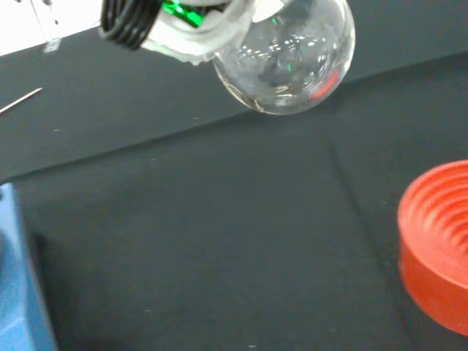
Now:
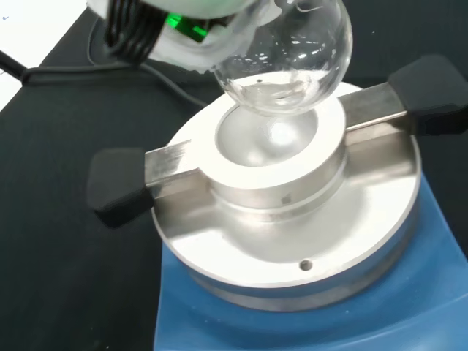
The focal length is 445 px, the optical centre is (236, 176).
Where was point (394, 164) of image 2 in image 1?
out of view
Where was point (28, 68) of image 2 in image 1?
out of view
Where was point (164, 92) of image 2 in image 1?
out of view
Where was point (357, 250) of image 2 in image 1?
out of view
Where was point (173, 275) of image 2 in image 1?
out of view
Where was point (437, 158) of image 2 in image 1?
[84, 222]
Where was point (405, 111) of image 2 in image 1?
out of view
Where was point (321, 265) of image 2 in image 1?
out of view
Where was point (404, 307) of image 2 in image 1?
out of view
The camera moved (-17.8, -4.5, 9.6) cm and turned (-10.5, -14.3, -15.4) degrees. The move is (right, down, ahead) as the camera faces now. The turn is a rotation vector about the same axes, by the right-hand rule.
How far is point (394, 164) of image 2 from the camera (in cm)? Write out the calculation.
In image 1: out of view, so can't triangulate
Depth: about 21.8 cm
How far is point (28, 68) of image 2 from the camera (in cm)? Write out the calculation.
In image 1: out of view, so can't triangulate
Depth: about 55.8 cm
